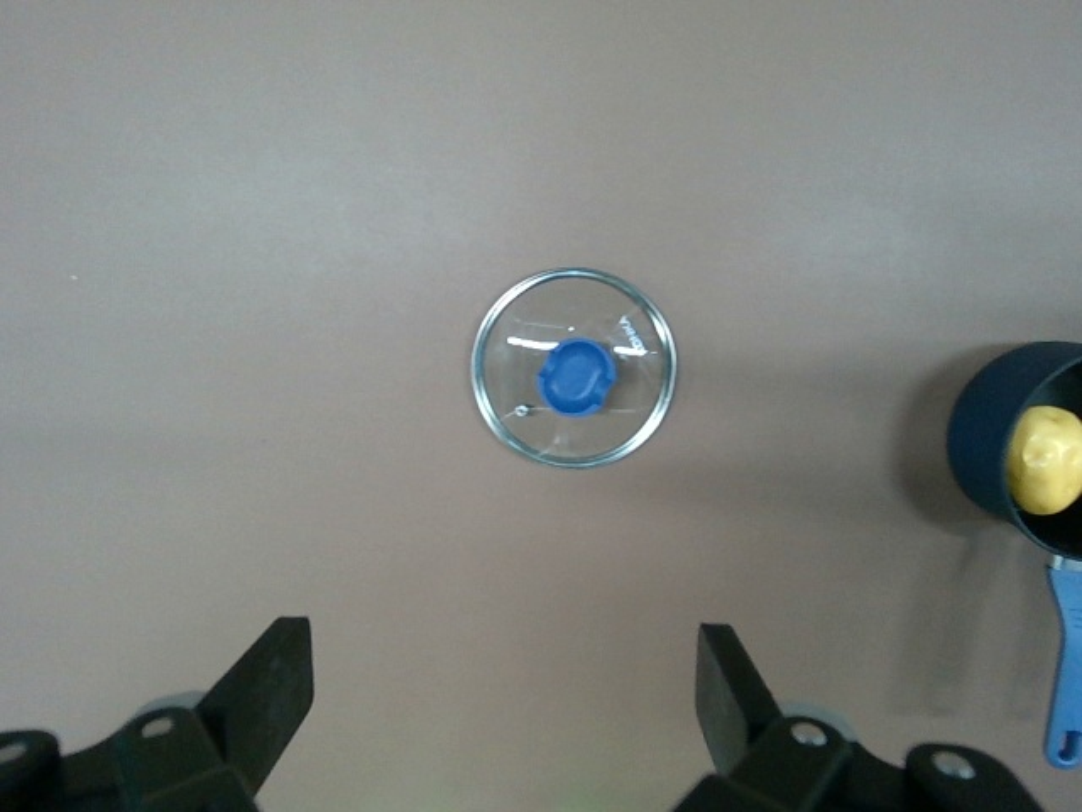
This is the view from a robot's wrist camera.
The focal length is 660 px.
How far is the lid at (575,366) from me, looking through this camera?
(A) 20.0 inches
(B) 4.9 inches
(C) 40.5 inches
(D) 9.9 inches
(A) 20.0 inches
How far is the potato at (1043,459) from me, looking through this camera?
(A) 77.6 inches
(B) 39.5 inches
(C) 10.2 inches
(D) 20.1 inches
(D) 20.1 inches
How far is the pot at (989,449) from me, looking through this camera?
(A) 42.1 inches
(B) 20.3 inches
(B) 20.3 inches
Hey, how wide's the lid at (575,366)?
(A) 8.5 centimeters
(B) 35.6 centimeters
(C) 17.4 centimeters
(C) 17.4 centimeters
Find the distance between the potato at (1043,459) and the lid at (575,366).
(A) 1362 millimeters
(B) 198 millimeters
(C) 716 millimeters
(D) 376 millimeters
(D) 376 millimeters
